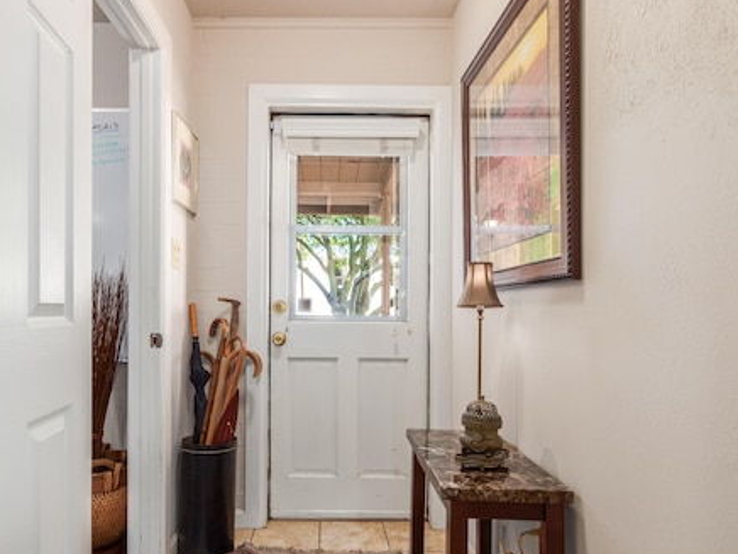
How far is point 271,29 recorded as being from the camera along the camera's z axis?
2.79m

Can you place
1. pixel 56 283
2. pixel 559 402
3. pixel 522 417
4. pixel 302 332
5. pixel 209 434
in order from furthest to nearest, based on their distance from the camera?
pixel 302 332 > pixel 209 434 > pixel 522 417 > pixel 559 402 > pixel 56 283

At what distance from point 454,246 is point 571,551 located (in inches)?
60.3

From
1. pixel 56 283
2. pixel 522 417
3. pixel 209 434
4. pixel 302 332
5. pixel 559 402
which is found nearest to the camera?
pixel 56 283

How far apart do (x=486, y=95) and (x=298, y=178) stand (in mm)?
1072

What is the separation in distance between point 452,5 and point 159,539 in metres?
2.61

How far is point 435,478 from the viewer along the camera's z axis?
1447 mm

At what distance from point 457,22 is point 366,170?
781 mm

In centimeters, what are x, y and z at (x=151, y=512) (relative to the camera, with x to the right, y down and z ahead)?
(-84, 91, 216)

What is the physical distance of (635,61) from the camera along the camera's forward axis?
3.94ft

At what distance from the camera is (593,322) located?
1354mm

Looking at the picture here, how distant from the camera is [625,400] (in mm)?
1206

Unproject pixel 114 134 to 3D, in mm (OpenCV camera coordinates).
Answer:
(-1217, -676, 2720)

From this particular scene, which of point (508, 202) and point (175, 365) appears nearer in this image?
point (508, 202)

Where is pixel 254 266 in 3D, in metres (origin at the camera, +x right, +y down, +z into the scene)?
(-0.54, -0.05, 2.70)

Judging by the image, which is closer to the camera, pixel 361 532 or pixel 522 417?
pixel 522 417

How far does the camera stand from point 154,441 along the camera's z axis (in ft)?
7.05

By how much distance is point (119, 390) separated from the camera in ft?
8.94

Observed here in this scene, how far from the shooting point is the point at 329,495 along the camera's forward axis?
281 centimetres

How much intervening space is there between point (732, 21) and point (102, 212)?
2536 millimetres

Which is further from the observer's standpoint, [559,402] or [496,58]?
[496,58]

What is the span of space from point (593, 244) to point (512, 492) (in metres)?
0.60

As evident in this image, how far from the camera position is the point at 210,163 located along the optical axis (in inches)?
108
